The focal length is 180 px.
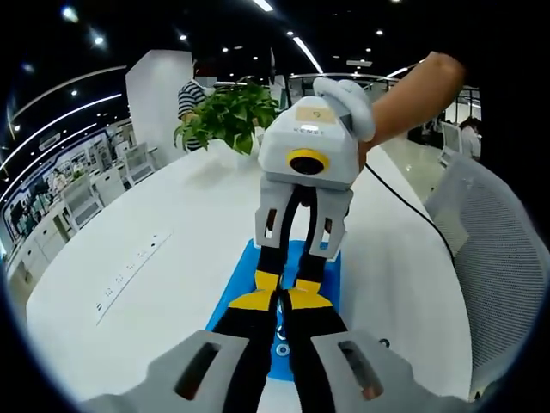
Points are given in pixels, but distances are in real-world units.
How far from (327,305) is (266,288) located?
74 mm

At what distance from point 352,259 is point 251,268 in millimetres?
153

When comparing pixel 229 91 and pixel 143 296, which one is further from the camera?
pixel 229 91

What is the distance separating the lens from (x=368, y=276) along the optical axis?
224 mm

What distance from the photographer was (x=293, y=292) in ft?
0.336

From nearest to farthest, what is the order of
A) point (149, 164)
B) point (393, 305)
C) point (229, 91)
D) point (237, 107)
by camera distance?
point (393, 305) → point (237, 107) → point (229, 91) → point (149, 164)

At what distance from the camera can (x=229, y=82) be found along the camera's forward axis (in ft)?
13.618

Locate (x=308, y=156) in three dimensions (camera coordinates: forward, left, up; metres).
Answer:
(0.106, -0.018, 0.031)

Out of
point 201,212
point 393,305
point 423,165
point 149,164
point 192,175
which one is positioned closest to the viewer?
point 393,305

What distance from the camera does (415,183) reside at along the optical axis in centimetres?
203.1

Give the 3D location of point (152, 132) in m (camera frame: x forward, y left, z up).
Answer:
(2.343, 2.136, 1.252)

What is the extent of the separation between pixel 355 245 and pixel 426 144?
5.261 metres

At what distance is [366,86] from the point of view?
14.322 feet

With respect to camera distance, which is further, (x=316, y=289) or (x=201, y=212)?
(x=201, y=212)

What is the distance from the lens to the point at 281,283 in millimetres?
155

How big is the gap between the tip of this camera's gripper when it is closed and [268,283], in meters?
0.031

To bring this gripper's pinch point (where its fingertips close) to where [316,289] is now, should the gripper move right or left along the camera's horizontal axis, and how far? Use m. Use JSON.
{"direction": "right", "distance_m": 0.028}

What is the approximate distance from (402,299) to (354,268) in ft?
0.297

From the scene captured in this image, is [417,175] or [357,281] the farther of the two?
[417,175]

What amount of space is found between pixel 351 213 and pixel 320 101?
0.939 ft

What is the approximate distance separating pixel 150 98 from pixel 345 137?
3.450 metres

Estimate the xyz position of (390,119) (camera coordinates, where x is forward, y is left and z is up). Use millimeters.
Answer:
(177, -140, 110)

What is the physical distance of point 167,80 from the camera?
6.984 ft

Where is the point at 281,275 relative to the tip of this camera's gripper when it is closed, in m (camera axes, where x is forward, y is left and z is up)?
(0.035, 0.001, -0.001)

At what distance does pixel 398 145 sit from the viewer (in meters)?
3.610

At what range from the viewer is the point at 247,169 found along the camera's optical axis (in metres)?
0.650

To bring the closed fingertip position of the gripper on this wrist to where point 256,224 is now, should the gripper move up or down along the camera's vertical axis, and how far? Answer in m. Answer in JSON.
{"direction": "up", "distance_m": 0.043}
